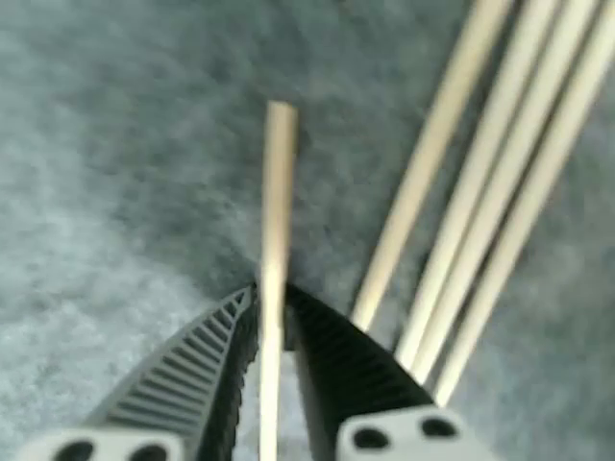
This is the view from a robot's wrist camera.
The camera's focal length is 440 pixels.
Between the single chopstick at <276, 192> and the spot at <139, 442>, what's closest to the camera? the spot at <139, 442>
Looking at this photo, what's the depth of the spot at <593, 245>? 0.126 m
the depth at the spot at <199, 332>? 0.103 m
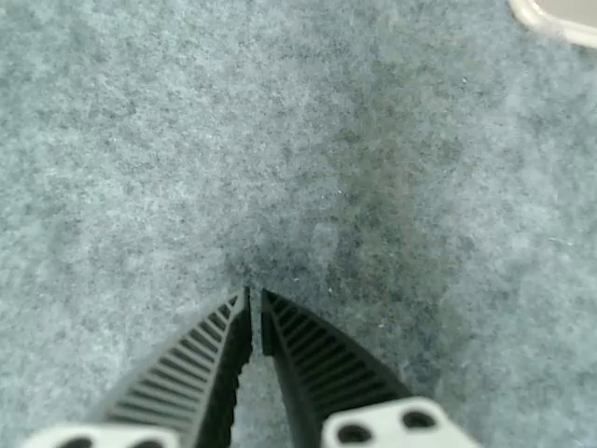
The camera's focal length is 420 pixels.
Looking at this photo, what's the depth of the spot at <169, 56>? 0.162 m
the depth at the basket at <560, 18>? 0.159 m
